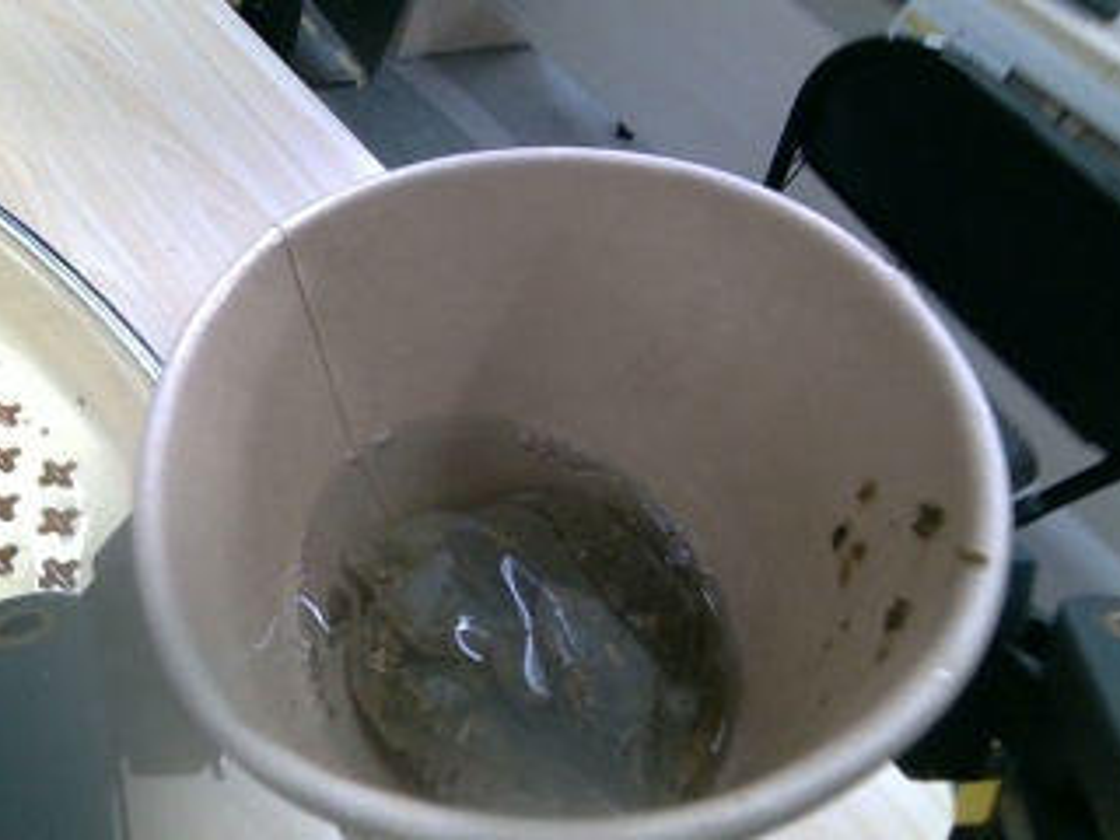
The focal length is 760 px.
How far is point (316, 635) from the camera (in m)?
0.12
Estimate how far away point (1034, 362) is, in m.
0.66
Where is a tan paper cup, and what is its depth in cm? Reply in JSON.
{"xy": [600, 295], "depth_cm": 11.1}
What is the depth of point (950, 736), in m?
0.07
